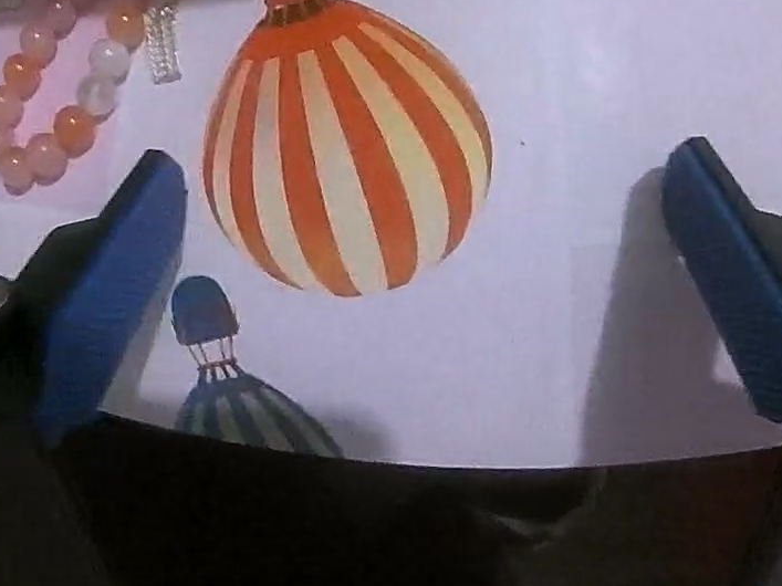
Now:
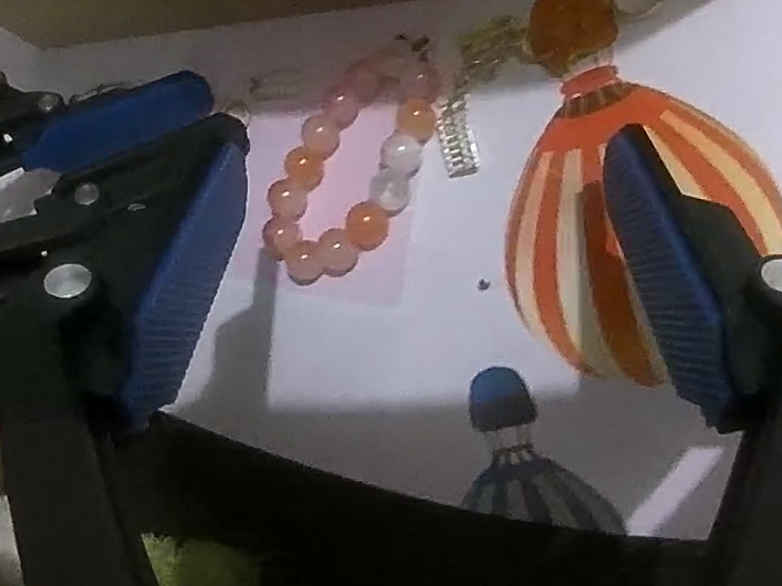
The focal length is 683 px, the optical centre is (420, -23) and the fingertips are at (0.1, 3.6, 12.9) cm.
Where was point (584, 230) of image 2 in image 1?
[279, 138]
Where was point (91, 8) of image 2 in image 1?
out of view
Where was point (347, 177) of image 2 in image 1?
[60, 84]
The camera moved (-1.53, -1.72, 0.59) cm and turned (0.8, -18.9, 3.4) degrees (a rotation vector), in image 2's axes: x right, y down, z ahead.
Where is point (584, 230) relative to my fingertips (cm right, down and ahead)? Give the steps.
In image 1: (279, 138)
Lens distortion: too large to triangulate
Depth: about 13.2 cm
Right of the camera: about 3.4 cm
Down from the camera: about 5.3 cm
From the fingertips = (right, down, depth) - fingertips = (3.4, 5.3, 13.2) - (0.1, 3.6, 12.9) = (3.3, 1.7, 0.3) cm
Between the fingers? maybe
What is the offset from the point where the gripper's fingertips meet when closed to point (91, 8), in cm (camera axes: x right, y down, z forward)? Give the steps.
In image 1: out of view, so can't triangulate
Depth: about 21.4 cm
Right of the camera: about -11.2 cm
Down from the camera: about 1.1 cm
From the fingertips = (right, down, depth) - fingertips = (-11.2, 1.1, 21.4) - (0.1, 3.6, 12.9) = (-11.3, -2.5, 8.5) cm
Between the fingers? no
